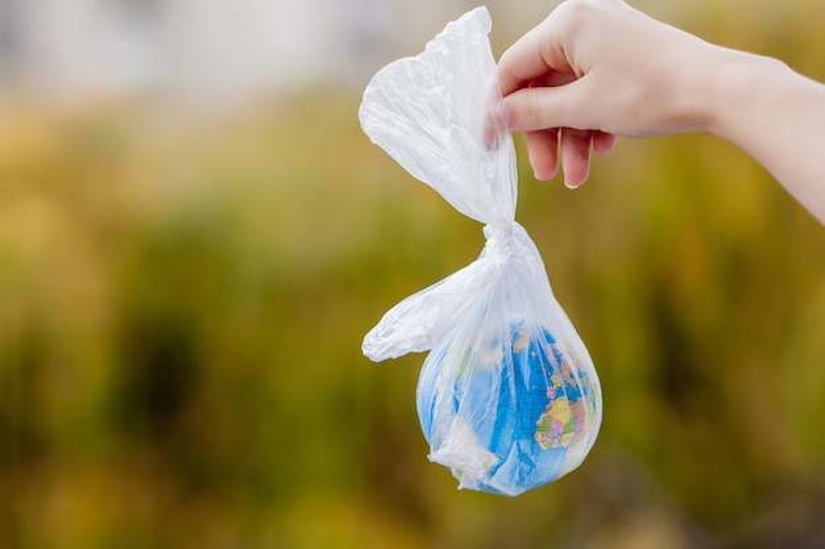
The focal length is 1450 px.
The physical width of the globe near (508, 408) comes out to 112 mm.
The width across the crumpled plastic bag near (489, 304) works out to 118 mm.
End to end, the crumpled plastic bag near (489, 304) spans about 286 mm.
From where the picture was taken, the crumpled plastic bag near (489, 304) is about 911 mm away.
Measured point to point, the crumpled plastic bag near (489, 304) and the globe near (508, 408) are 72 mm apart.
